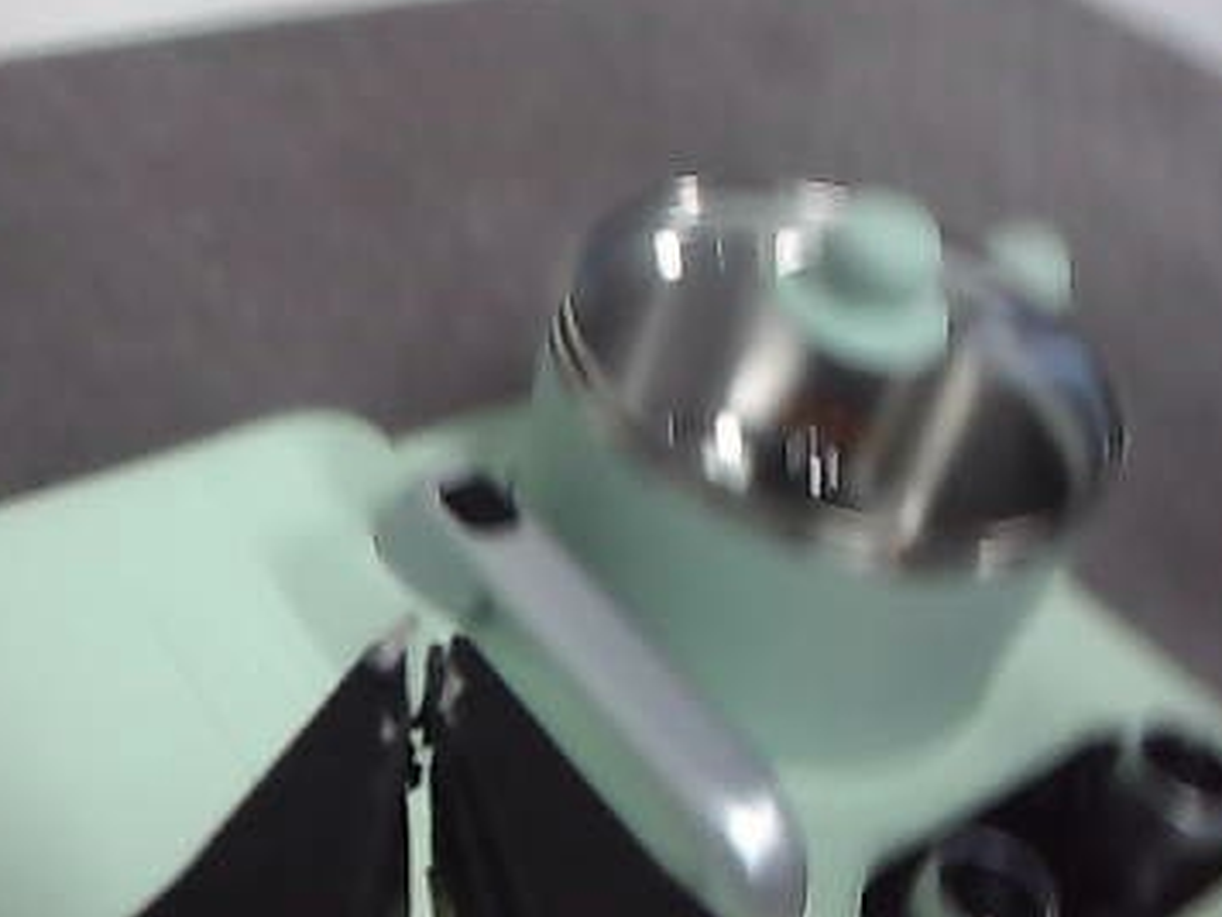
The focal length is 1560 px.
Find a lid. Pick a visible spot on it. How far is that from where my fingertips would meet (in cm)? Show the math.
Where the fingertips would meet: at (433, 692), depth ≈ 12.3 cm
Lid: at (732, 369), depth ≈ 48.6 cm
Forward = object depth - fingertip depth = 48.6 - 12.3 = 36.3 cm
Right of the fingertips ≈ 9.6 cm
Down from the fingertips ≈ -1.3 cm
Straight-line distance = sqrt(forward^2 + right^2 + down^2) = sqrt(36.3^2 + 9.6^2 + (-1.3)^2) = 37.6 cm
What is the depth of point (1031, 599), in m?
0.427
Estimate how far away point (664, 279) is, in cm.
47.4
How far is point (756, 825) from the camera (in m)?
0.331
